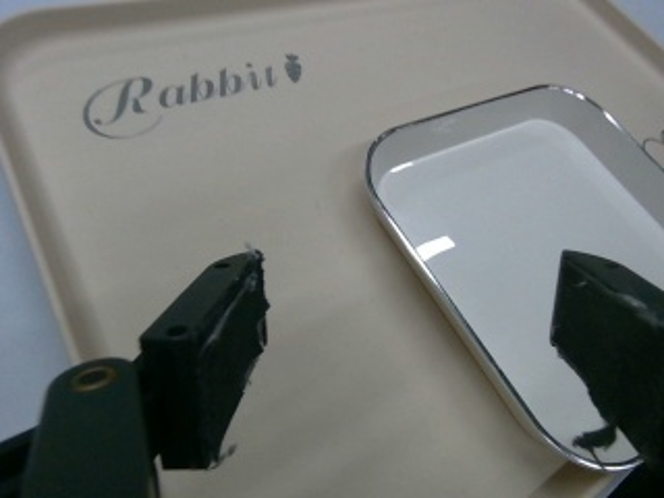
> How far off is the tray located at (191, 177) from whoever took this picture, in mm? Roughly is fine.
180
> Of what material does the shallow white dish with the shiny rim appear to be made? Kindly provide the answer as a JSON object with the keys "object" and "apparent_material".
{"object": "shallow white dish", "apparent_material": "enamel-coated metal"}
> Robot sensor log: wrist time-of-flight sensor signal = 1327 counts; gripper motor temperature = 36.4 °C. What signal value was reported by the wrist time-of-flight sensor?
The wrist time-of-flight sensor reported a signal of 1327 counts.
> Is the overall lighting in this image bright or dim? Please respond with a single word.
Dim
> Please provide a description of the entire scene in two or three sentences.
A beige tray bearing the printed word "Rabbit" rests on a pale surface, and a shallow white rectangular dish with a dark, shiny rim sits upon it. Two dark gripper fingers with worn, ragged inner surfaces extend into the view from the lower left and the right. The dish appears to be empty apart from the gripper finger seen in front of it.
